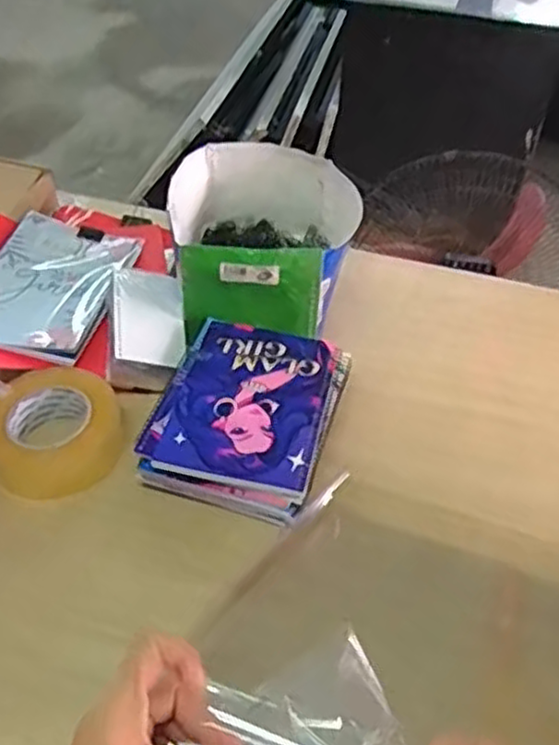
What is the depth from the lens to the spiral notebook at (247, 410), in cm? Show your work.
Opposite edges: (164, 391), (325, 427)
True size across the line of sight ~ 17.0 cm
Size in pixels = sqrt((325 - 164)**2 + (427 - 391)**2) = 165 px
Focal length ~ 730 px
Depth = focal length * true size / size in pixels = 730 * 17.0 / 165 = 75.2 cm
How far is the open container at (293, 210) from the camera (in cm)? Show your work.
Opposite edges: (265, 142), (265, 329)
True size across the line of sight ~ 22.3 cm
Size in pixels = 329 - 142 = 187 px
Depth = focal length * true size / size in pixels = 730 * 22.3 / 187 = 87.1 cm
